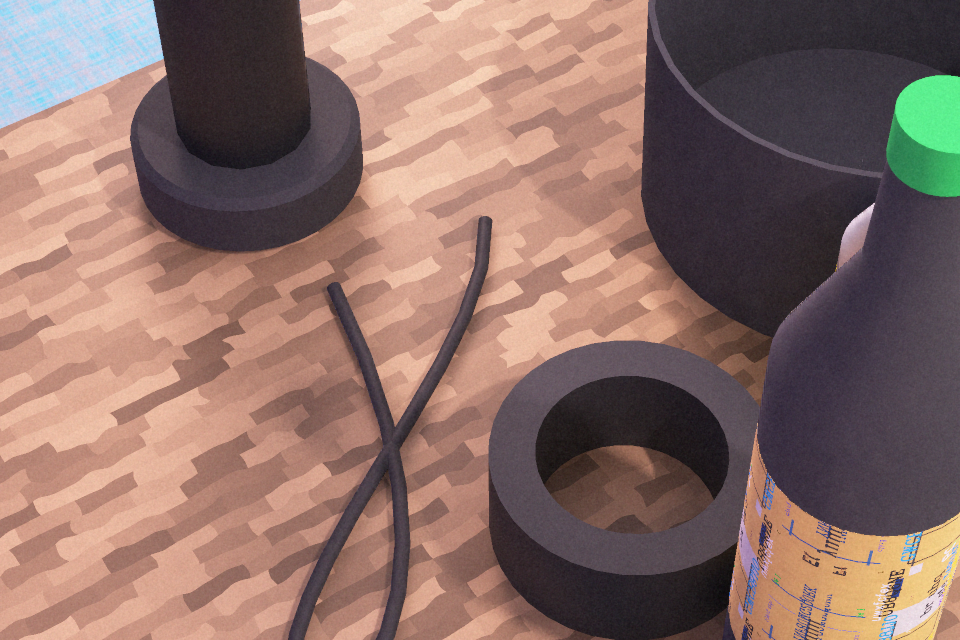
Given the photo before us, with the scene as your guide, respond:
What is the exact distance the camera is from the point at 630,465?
0.837 m

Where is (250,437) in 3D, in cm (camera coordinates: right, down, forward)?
(-9.7, 5.0, 84.8)

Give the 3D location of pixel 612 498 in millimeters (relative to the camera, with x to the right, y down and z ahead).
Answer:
(55, 74, 827)

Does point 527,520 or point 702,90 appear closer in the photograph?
point 527,520

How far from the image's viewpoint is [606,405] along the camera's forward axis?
0.821 metres

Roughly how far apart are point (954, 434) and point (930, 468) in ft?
0.042

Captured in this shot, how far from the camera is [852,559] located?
2.127 ft

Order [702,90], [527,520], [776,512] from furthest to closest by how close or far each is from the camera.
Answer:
1. [702,90]
2. [527,520]
3. [776,512]

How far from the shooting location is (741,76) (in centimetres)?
97.9

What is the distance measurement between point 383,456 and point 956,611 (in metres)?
0.240

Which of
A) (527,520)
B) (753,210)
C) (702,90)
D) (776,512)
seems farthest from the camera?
(702,90)

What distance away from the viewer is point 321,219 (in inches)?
35.98

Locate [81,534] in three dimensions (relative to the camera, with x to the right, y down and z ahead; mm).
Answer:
(-163, 88, 818)

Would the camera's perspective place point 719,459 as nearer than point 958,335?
No

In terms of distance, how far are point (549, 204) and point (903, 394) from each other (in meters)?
0.357

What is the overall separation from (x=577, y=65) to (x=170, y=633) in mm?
364

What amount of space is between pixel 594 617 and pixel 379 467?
0.116 meters

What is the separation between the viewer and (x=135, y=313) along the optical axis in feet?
2.928

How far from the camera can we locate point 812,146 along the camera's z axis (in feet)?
3.110

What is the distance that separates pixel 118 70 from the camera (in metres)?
2.224

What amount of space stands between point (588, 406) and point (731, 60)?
24.2cm

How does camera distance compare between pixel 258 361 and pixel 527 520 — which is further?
pixel 258 361

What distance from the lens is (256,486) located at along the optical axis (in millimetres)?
832
